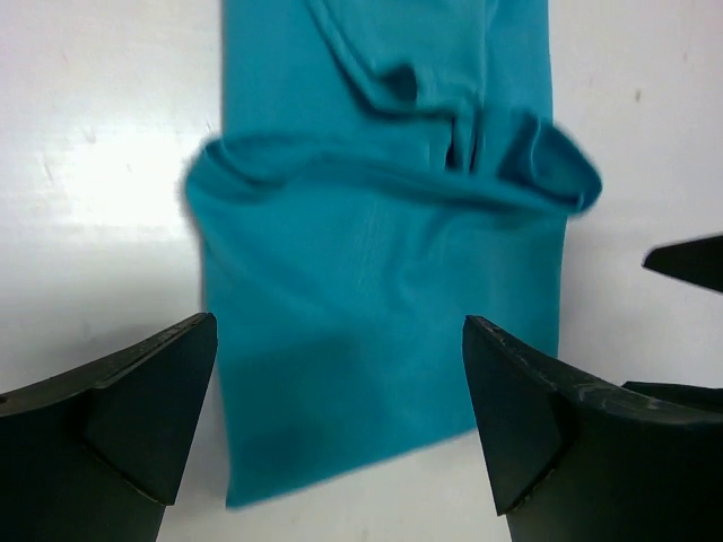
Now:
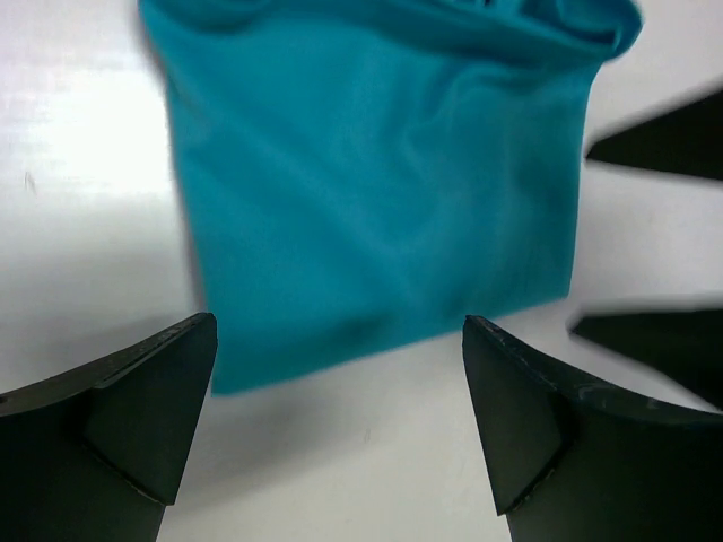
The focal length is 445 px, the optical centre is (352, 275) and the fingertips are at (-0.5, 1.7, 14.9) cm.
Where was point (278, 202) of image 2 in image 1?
[287, 334]
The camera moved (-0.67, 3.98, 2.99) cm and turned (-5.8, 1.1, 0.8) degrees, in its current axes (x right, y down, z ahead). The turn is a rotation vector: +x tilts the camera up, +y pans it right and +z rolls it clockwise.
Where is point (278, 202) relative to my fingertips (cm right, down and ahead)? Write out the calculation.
Same point in image 1: (287, 334)
Lens distortion: small
Without the rotation = (287, 334) rotated by (5.8, -1.1, -0.8) degrees = (279, 290)
Parallax in y = 290 - 202 = 88 px
Pixels from centre = 290 - 275 = 15 px
Depth = (focal length * move down - pixels from centre * move ahead) / parallax = (445 * 3.98 - 15 * 2.99) / 88 = (1771.1 - 44.85) / 88 = 1726.25 / 88 = 19.6 cm
Right of the camera = (x - centre x) * depth / focal length = (278 - 352) * 19.6 / 445 = -3.3 cm
Down from the camera = (y - centre y) * depth / focal length = (202 - 275) * 19.6 / 445 = -3.2 cm
From the fingertips = (right, down, depth) - fingertips = (-3.3, -3.2, 19.6) - (-0.5, 1.7, 14.9) = (-2.8, -4.9, 4.7) cm
Between the fingers? no
